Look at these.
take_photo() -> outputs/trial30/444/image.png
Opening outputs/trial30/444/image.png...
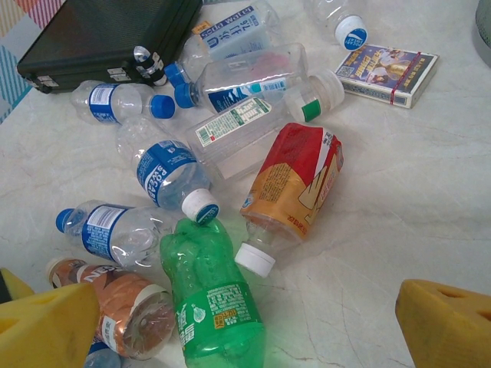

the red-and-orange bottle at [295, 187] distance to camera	9.3 in
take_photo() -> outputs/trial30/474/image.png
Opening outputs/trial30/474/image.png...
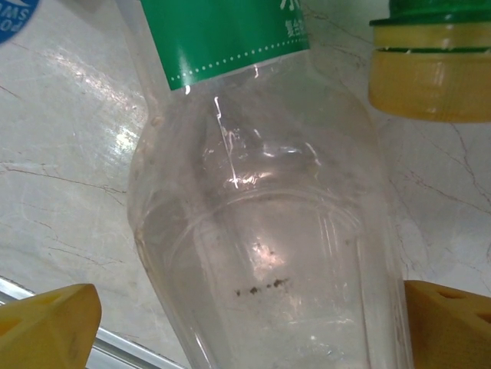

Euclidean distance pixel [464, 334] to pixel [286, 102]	2.9 in
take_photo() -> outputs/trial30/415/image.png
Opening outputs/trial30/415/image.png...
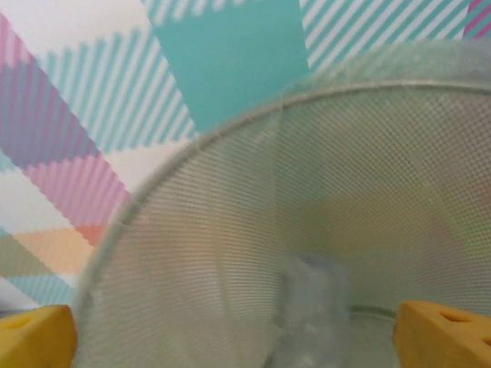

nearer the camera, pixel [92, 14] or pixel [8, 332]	pixel [8, 332]
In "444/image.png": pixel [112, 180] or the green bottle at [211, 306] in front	the green bottle at [211, 306]
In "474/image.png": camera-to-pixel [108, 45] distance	3.7 in
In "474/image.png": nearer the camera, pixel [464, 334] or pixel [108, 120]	pixel [464, 334]
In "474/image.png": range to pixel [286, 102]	3.8 in
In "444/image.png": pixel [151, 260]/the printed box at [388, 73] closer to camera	pixel [151, 260]
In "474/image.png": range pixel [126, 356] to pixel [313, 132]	6.2 in
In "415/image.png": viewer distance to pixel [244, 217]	9.9 in
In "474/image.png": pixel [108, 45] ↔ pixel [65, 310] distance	3.1 in
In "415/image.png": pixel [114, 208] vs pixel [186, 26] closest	pixel [186, 26]
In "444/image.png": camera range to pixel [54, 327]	2.9 in
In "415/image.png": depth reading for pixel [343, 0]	7.8 in
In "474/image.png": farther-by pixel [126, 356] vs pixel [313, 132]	2.7 in
